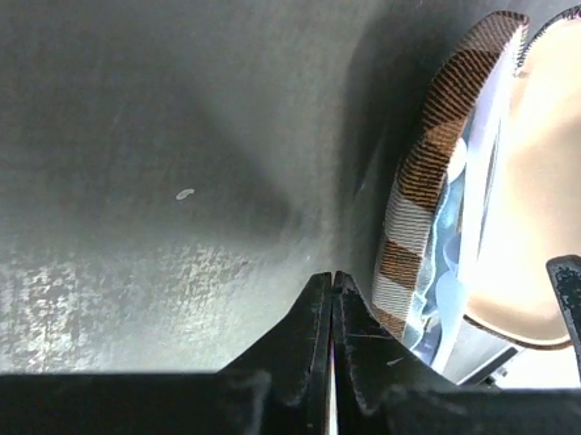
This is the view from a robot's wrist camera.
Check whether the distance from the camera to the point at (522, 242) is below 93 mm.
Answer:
No.
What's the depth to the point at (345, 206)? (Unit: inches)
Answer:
Approx. 6.2 in.
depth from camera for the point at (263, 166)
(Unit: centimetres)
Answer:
Approx. 12.1 cm.
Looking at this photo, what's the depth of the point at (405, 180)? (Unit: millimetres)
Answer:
Approx. 120 mm.
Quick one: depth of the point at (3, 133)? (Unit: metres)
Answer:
Approx. 0.080 m.
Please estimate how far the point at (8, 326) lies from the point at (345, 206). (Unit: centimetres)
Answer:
Approx. 9.3 cm.
